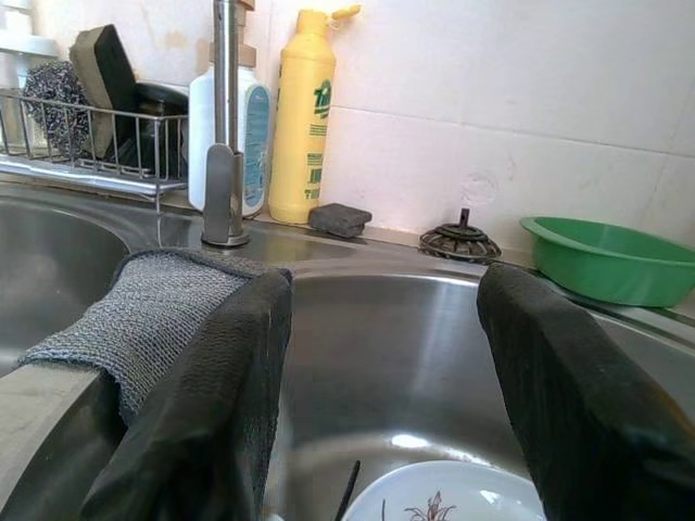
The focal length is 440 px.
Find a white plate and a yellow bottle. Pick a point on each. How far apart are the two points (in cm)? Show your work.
White plate: pixel (445, 491), depth ≈ 31.8 cm
Yellow bottle: pixel (307, 67), depth ≈ 39.6 cm
Offset in the image plane ≈ 35.7 cm
Depth offset = 39.6 - 31.8 = 7.8 cm
Total distance = sqrt(offset in the image plane^2 + depth offset^2) = sqrt(35.7^2 + 7.8^2) = 36.5 cm
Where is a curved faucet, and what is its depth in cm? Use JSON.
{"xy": [223, 228], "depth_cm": 33.9}
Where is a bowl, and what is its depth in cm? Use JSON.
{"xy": [609, 263], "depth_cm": 32.8}
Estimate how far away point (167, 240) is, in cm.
35.5
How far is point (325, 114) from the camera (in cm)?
41.6
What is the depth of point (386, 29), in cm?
41.7
